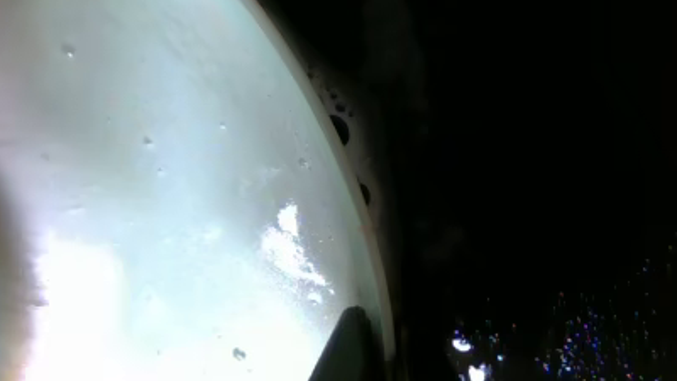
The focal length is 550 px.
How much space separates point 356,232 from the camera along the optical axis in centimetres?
9.9

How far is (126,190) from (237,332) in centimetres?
3.5

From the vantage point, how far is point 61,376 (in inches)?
4.90

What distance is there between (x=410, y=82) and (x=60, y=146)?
0.228 ft

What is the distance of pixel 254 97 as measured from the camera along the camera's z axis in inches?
3.82

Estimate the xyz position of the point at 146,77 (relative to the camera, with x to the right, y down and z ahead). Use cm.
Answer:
(-3.5, -2.1, 10.1)

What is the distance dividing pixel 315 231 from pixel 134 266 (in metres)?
0.038

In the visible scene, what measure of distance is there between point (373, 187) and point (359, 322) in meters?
0.023

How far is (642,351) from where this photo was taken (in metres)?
0.094

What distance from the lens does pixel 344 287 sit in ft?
0.331

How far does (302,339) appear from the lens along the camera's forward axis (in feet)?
0.348

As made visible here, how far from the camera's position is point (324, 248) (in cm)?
10.1

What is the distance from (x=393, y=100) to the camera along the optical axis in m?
0.091

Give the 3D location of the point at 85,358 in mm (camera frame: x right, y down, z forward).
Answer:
(-53, 35, 121)
